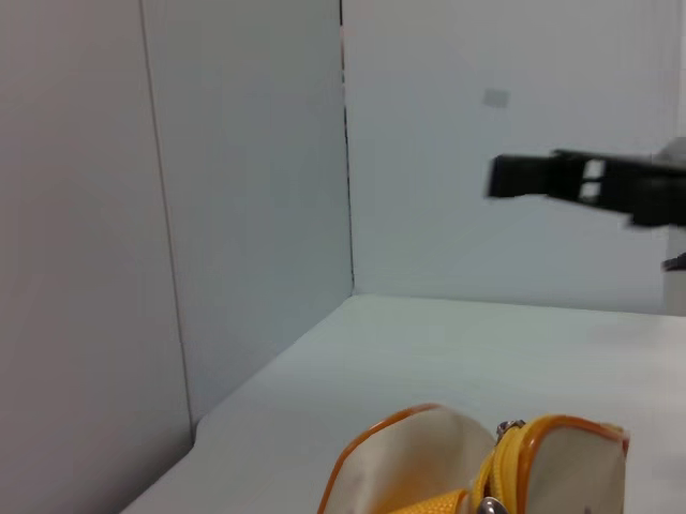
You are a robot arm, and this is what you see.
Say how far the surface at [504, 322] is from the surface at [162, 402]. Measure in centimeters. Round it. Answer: 44 centimeters
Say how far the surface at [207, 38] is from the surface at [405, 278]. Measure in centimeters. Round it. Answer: 46 centimeters
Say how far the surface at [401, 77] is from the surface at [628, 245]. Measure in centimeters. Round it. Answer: 36 centimeters
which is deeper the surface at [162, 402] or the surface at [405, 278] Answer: The surface at [405, 278]
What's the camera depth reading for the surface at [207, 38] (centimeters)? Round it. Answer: 59 centimeters
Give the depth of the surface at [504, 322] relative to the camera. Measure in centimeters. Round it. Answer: 80 centimeters
